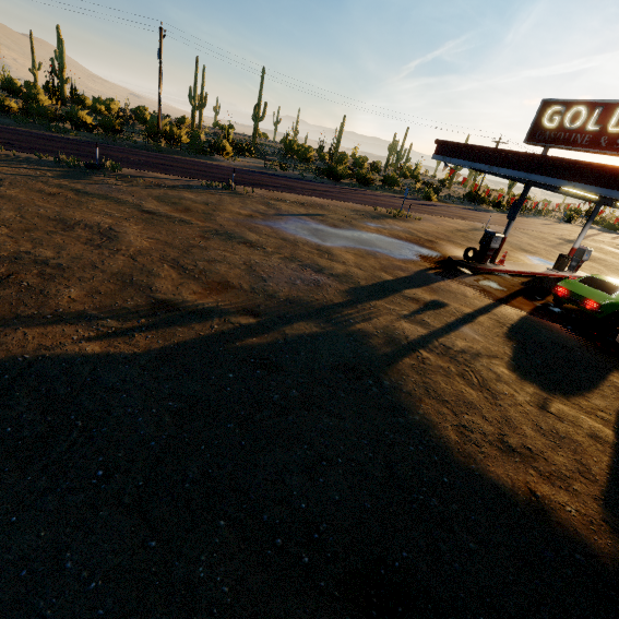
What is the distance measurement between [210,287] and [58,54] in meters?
54.4

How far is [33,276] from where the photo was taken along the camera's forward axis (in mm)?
7368

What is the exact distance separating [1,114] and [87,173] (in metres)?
17.9

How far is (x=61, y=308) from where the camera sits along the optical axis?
6.60 m

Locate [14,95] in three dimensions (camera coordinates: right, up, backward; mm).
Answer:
(-34745, 25171, -42147)

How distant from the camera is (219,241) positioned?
11.8 metres

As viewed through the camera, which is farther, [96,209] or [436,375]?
[96,209]

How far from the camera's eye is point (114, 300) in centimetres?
722

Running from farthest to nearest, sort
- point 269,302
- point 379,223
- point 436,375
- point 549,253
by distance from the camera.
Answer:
point 549,253, point 379,223, point 269,302, point 436,375

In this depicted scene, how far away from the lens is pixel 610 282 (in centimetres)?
1284

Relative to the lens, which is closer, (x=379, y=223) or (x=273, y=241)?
(x=273, y=241)

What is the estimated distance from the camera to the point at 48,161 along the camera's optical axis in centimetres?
1640

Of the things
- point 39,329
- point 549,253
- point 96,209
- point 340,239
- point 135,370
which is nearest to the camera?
point 135,370

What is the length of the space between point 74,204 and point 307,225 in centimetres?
908

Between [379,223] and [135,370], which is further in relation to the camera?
[379,223]

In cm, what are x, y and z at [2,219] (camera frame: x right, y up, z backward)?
(-831, 241, -958)

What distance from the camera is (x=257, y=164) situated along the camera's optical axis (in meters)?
33.1

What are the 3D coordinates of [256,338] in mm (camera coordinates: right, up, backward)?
(-1081, -603, -7056)

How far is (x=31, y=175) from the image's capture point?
1392cm

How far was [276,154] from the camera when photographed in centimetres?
4660

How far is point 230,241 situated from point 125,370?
24.4 ft

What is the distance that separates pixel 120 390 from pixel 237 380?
1.71m

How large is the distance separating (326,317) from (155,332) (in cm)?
383
